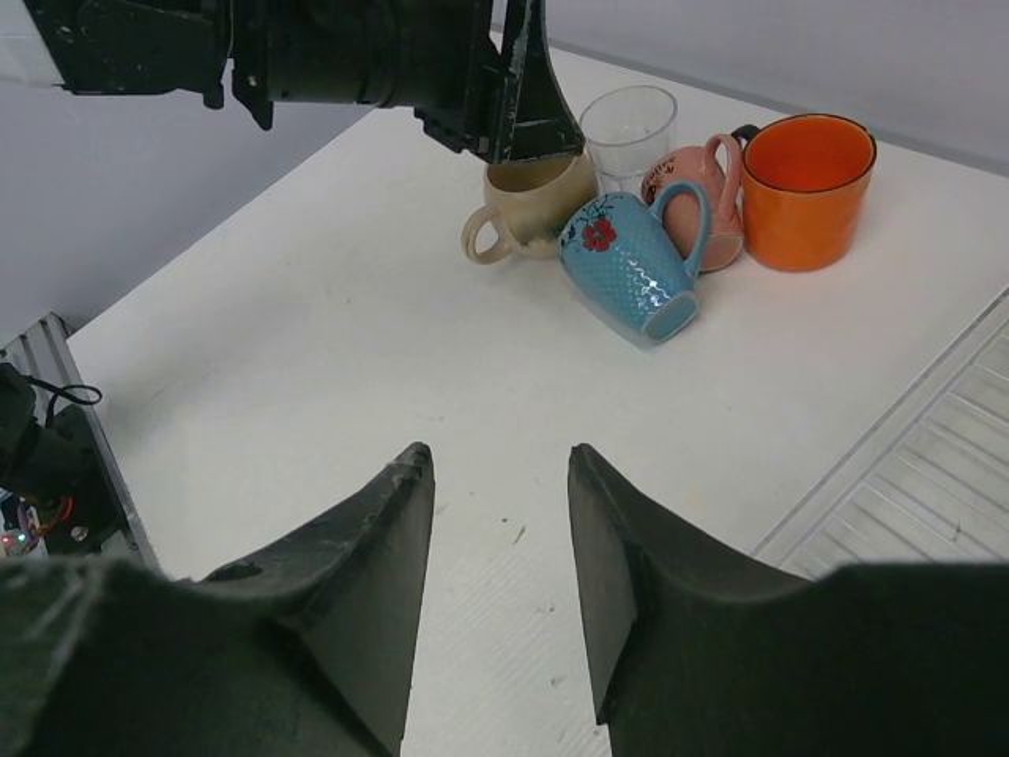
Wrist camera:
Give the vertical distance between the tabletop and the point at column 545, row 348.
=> 0.000m
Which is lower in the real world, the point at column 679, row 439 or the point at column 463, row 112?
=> the point at column 679, row 439
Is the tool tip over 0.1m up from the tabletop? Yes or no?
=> yes
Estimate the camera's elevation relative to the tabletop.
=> 0.398m
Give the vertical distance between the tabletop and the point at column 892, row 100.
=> 0.018m
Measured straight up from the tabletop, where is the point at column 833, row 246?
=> 0.023m
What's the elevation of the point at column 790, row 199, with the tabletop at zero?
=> 0.080m
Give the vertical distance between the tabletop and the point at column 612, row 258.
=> 0.070m
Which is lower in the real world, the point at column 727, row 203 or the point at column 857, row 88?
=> the point at column 857, row 88
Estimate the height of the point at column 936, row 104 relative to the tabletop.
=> 0.023m
